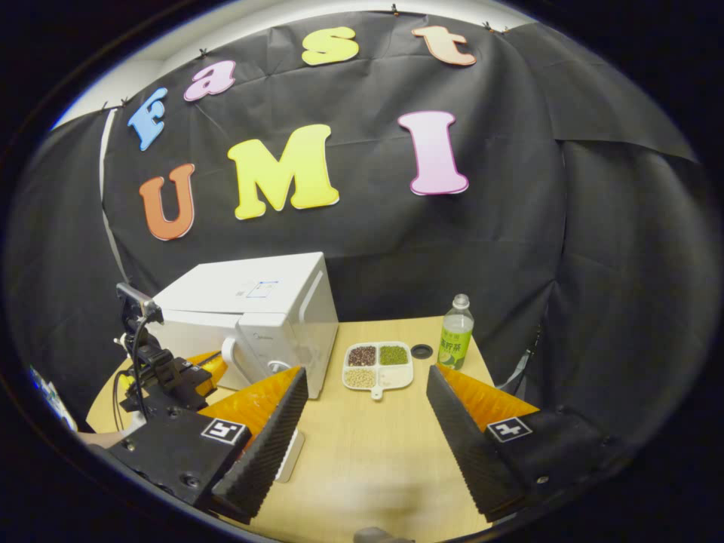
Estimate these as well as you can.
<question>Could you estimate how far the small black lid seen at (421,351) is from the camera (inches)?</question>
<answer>22.1</answer>
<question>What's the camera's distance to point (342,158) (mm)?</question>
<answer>648</answer>
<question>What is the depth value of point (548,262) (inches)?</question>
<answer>26.6</answer>
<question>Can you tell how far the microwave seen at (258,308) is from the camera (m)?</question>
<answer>0.374</answer>
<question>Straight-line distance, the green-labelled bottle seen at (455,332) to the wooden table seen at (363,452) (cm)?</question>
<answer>31.1</answer>
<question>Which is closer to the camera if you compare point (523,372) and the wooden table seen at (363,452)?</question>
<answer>wooden table seen at (363,452)</answer>
